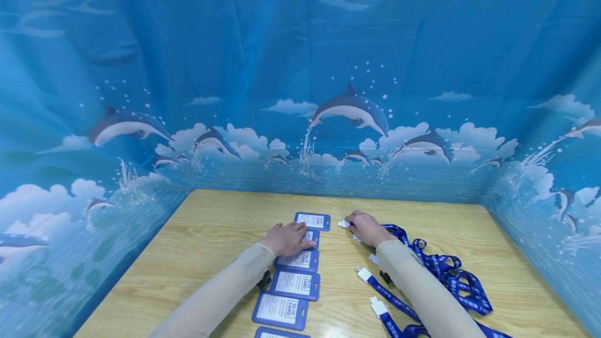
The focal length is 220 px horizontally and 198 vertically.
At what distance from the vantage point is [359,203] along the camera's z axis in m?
0.75

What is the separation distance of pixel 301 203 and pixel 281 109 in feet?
1.19

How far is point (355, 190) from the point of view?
73.5cm

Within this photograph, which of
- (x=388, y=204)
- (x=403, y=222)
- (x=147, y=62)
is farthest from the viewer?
(x=388, y=204)

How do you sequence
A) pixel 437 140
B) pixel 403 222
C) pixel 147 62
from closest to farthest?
1. pixel 147 62
2. pixel 437 140
3. pixel 403 222

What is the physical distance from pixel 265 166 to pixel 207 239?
0.28m

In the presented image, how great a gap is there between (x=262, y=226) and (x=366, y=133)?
1.370ft

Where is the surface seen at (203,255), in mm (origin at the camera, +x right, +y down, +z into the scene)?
(-256, 248, 582)

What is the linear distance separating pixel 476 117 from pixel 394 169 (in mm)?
232

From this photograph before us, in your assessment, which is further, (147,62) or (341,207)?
(341,207)

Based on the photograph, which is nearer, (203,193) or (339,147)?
(339,147)

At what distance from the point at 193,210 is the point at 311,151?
437mm

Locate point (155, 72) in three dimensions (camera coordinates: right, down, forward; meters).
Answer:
(-0.329, -0.243, 0.503)

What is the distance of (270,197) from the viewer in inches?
30.52

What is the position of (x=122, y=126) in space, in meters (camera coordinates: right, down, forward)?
(-0.429, -0.114, 0.533)

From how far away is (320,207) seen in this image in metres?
0.73

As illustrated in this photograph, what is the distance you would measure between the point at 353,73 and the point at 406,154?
284 millimetres

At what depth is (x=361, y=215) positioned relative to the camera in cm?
59.4

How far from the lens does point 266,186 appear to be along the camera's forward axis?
0.78 m

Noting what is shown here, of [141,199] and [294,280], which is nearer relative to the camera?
[294,280]

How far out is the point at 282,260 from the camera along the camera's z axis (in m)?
0.57

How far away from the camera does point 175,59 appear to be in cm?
48.5

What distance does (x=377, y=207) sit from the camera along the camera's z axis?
733 millimetres
